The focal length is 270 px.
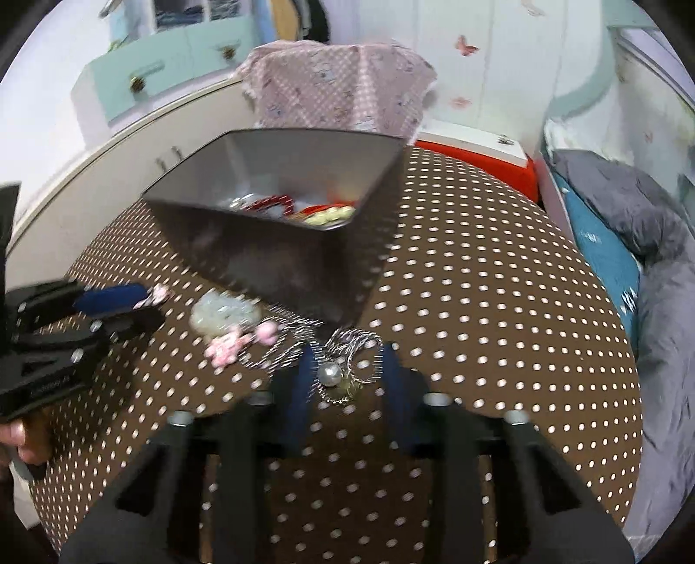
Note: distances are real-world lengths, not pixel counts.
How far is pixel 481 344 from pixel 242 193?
21.3cm

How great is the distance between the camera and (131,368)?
123 millimetres

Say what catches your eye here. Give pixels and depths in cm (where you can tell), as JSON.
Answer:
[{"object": "red box", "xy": [511, 172], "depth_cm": 99.1}, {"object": "silver bead", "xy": [329, 374], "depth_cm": 11.7}, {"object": "cord", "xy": [352, 343]}]

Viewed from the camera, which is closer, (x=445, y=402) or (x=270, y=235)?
(x=445, y=402)

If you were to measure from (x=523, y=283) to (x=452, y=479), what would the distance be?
0.145 m

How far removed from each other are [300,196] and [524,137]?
1.539 metres

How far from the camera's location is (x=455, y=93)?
1.095 meters

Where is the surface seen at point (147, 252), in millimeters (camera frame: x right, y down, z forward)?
(-179, -28, 191)

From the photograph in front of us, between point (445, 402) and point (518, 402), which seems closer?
point (445, 402)

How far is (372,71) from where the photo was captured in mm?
659

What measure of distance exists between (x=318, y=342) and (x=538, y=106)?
1606 millimetres

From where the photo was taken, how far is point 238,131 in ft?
0.559

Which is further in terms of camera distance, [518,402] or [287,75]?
[287,75]

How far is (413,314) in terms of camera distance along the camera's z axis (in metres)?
0.141

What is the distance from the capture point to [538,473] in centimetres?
4.1

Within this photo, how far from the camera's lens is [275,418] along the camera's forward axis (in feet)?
0.230

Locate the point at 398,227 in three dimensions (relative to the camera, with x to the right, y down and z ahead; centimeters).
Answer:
(3.7, -4.0, 18.5)

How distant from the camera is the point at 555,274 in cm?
15.1
